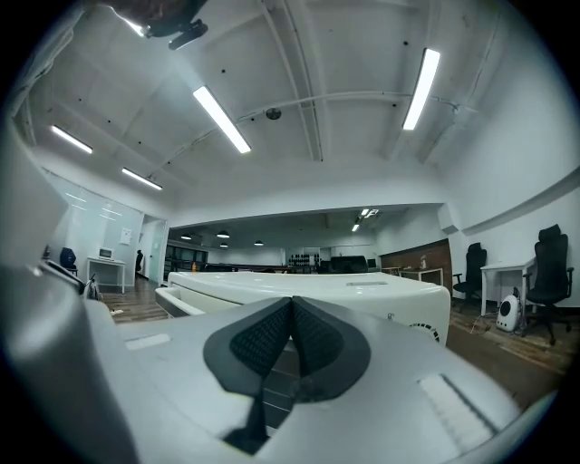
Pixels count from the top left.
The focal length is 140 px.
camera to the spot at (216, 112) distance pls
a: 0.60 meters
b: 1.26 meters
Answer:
b
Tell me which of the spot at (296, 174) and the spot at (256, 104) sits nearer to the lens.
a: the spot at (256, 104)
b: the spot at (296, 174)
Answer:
a
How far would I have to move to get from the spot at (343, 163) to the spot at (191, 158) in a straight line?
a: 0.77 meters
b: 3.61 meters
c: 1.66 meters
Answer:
b
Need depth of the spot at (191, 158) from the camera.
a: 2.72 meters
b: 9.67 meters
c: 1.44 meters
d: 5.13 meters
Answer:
a
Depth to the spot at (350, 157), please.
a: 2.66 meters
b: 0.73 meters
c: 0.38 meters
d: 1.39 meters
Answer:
a
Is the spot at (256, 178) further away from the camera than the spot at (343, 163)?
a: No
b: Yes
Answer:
b
